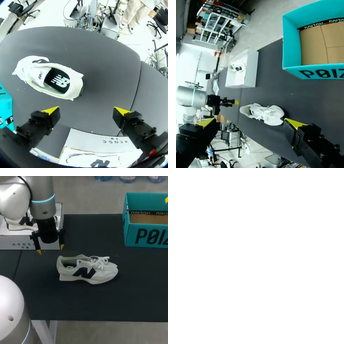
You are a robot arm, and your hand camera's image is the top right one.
The photo places point column 277, row 95 at a depth of 520 millimetres.
Judging by eye, the sneaker seen at column 263, row 112 is 452 millimetres from the camera.
Of point column 257, row 160 and point column 275, row 100, the lower depth value goes to point column 275, row 100.
